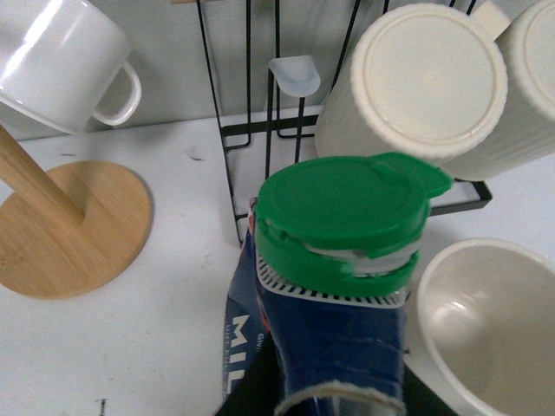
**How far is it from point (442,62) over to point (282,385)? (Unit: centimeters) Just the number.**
15.9

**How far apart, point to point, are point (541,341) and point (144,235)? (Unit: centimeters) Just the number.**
27.7

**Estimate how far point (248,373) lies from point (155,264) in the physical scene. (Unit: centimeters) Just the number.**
22.8

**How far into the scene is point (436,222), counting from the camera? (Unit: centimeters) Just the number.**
30.4

